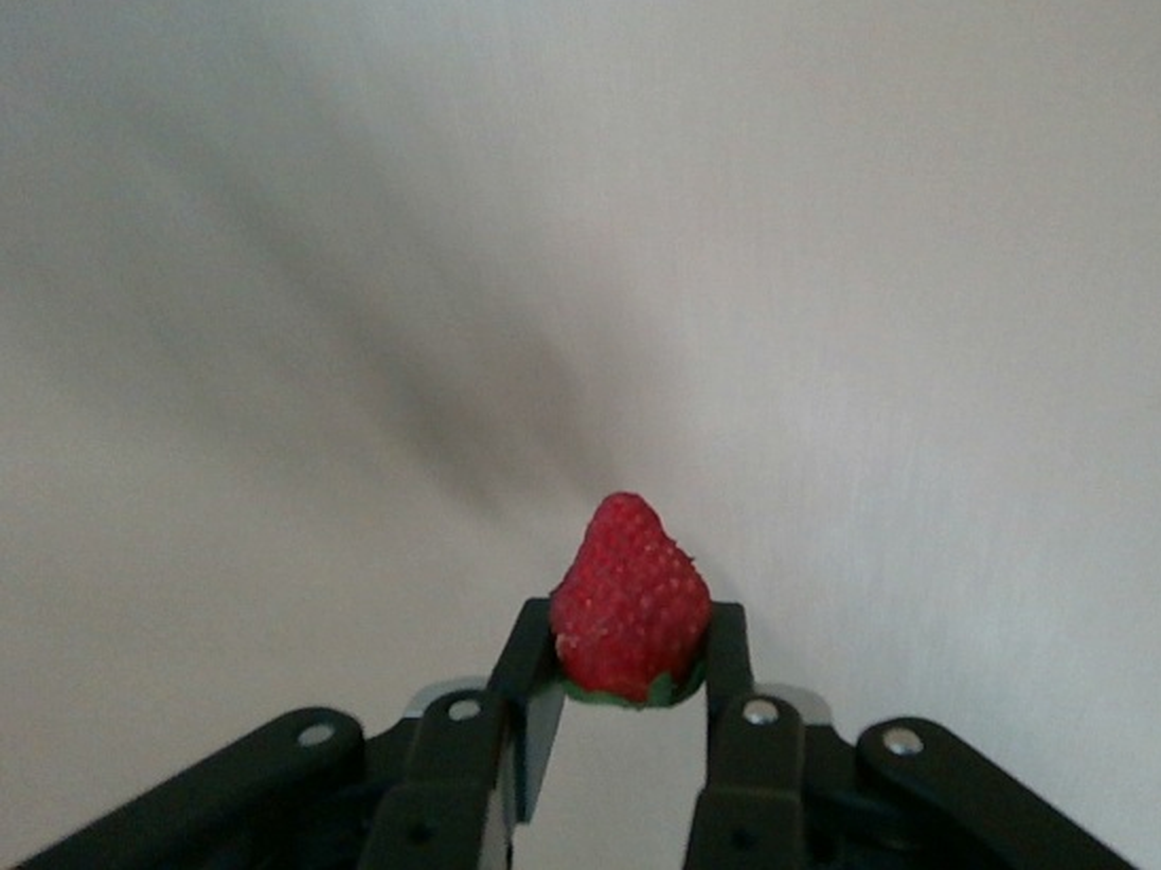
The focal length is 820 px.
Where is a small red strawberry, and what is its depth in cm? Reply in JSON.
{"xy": [632, 600], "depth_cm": 14.0}
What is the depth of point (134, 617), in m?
0.21
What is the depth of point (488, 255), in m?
0.20
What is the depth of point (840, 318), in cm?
21.1
